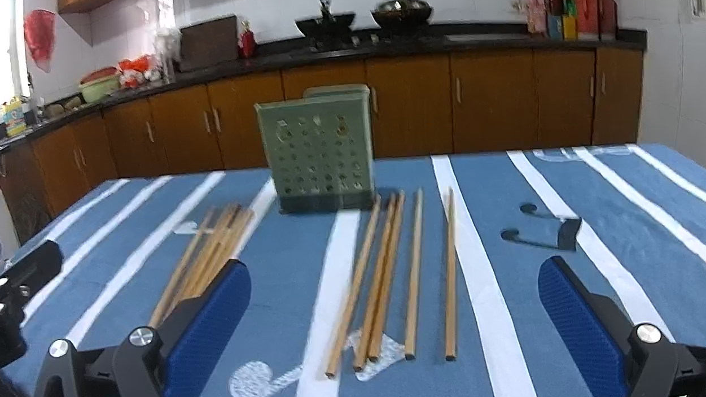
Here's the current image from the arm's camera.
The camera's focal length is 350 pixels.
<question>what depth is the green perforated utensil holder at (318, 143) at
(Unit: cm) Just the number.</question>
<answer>40.0</answer>
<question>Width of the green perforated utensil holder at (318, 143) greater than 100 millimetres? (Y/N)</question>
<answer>Y</answer>
